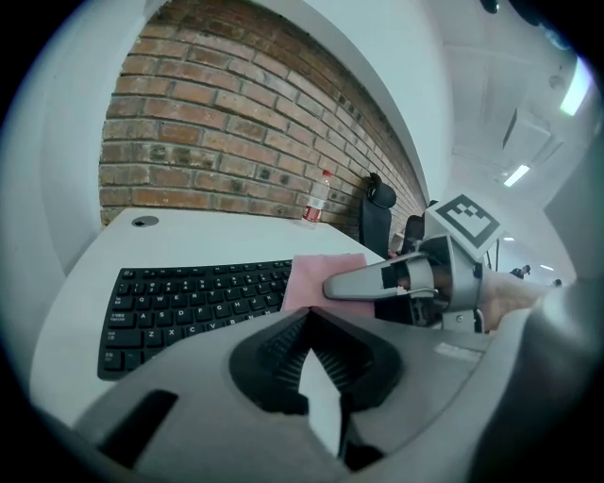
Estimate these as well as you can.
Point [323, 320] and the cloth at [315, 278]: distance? 7.1 cm
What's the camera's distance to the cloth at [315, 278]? 16.1 cm
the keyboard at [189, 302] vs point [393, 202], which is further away point [393, 202]
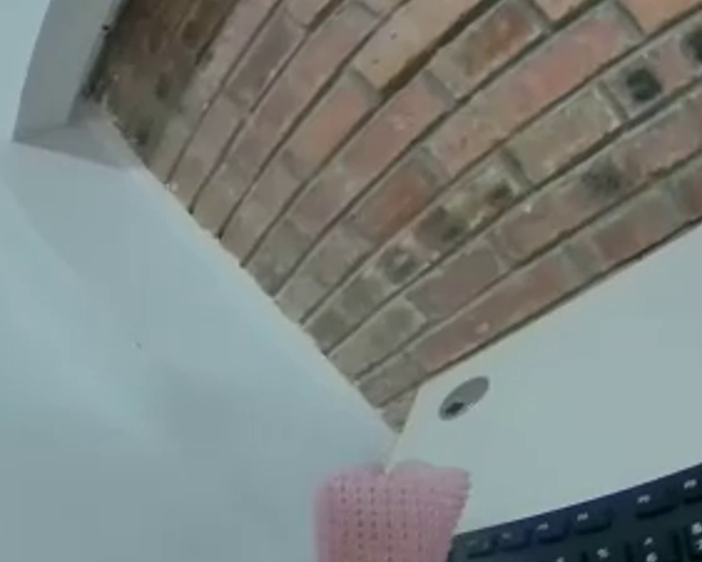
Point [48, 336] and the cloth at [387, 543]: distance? 50.2 cm
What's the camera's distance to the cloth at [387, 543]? 5.9 cm
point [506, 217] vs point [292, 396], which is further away point [292, 396]
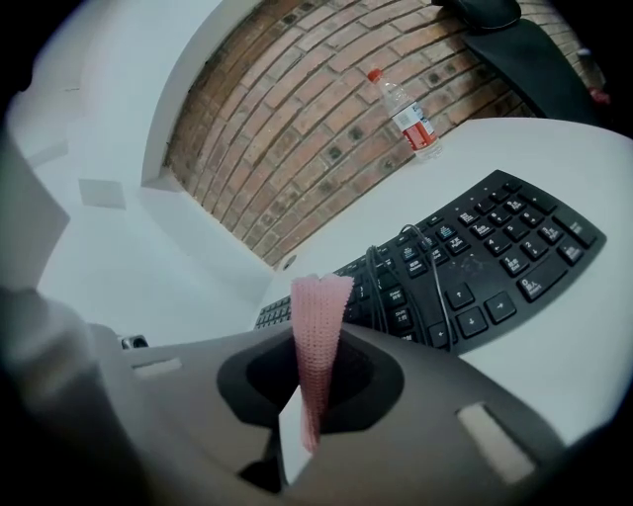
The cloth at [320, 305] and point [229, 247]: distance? 62.5 cm
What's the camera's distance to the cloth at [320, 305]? 7.3 cm
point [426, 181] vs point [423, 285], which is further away point [426, 181]
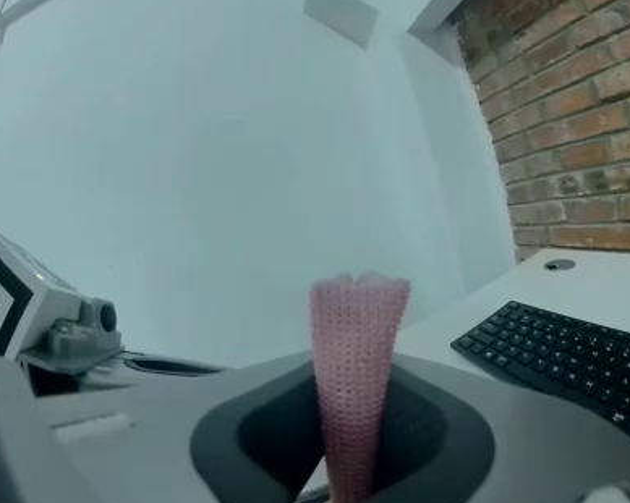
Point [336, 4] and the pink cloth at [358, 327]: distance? 84.2 cm
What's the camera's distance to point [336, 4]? 50.0 cm
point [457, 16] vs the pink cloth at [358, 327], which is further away point [457, 16]
